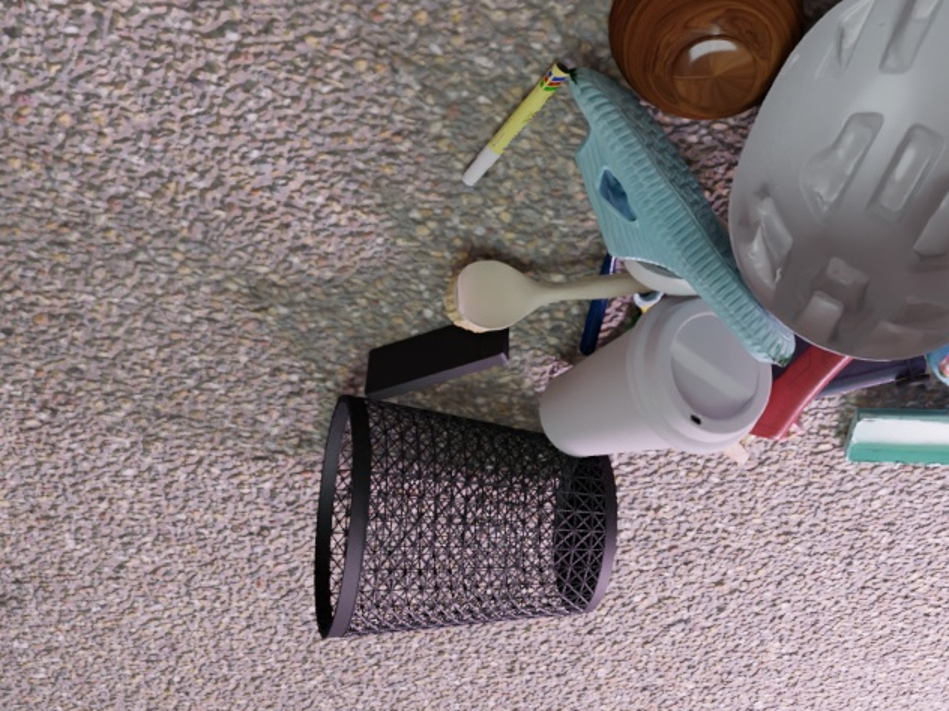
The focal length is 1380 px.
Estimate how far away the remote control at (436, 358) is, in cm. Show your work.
Edges: (365, 378), (509, 334)
True span across the line of sight ≈ 13.3 cm
Apparent span = √((509 − 365)² + (378 − 334)²) = 151 px
Distance from the camera = focal length × true span ÷ apparent span = 1380 × 13.3 ÷ 151 = 121.5 cm
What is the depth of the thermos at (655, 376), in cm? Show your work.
Edges: (541, 394), (770, 394)
True span across the line of sight ≈ 19.6 cm
Apparent span = 770 − 541 = 229 px
Distance from the camera = focal length × true span ÷ apparent span = 1380 × 19.6 ÷ 229 = 118.1 cm
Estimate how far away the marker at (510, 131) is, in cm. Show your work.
Edges: (565, 66), (464, 184)
True span across the line of sight ≈ 12.1 cm
Apparent span = √((565 − 464)² + (184 − 66)²) = 155 px
Distance from the camera = focal length × true span ÷ apparent span = 1380 × 12.1 ÷ 155 = 107.7 cm
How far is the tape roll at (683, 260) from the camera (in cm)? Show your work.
Edges: (610, 253), (733, 253)
True span across the line of sight ≈ 10.1 cm
Apparent span = 733 − 610 = 123 px
Distance from the camera = focal length × true span ÷ apparent span = 1380 × 10.1 ÷ 123 = 113.3 cm
